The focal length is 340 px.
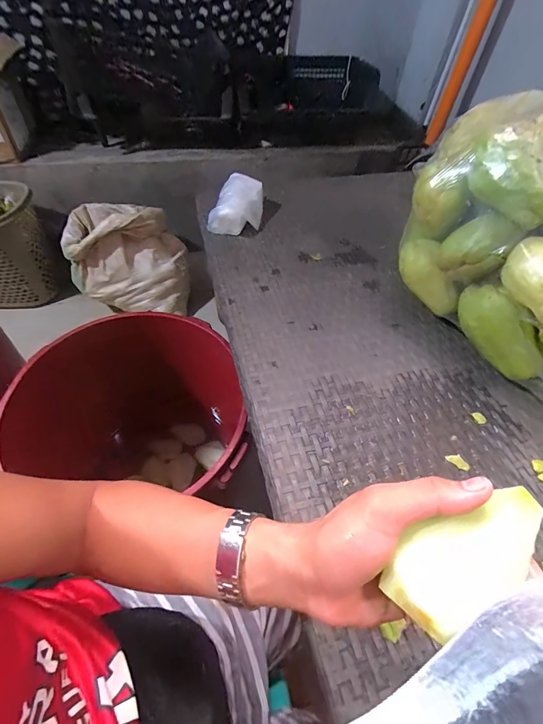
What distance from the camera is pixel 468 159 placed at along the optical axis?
16.01 inches

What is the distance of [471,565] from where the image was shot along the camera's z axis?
200mm

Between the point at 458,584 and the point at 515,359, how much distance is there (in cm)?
33.5

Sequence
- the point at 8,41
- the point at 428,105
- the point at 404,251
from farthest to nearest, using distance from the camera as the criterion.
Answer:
the point at 428,105, the point at 8,41, the point at 404,251

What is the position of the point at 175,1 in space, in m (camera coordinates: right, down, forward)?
(-0.288, -1.084, 1.038)

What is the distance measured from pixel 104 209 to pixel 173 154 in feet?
1.109

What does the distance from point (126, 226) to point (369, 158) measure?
1.052 meters

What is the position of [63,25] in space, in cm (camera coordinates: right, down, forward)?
(-63.4, -102.7, 105.3)

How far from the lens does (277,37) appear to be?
51.11 inches

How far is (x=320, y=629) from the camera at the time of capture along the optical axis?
0.307 meters

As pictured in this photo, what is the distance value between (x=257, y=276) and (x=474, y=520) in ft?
1.544

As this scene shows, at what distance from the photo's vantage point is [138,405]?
915mm

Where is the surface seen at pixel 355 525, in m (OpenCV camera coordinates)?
(0.050, 0.096, 0.203)

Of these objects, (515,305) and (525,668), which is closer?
(525,668)

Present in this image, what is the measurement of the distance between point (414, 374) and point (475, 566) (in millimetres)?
314

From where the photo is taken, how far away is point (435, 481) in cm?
20.3

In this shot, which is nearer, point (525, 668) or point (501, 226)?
point (525, 668)

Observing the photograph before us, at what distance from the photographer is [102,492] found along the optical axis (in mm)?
313

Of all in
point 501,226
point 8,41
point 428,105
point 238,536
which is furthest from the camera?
point 428,105

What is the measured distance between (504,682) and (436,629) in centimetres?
3.3

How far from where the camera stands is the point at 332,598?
212 millimetres

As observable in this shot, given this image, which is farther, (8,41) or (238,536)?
(8,41)

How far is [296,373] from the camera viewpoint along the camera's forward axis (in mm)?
475
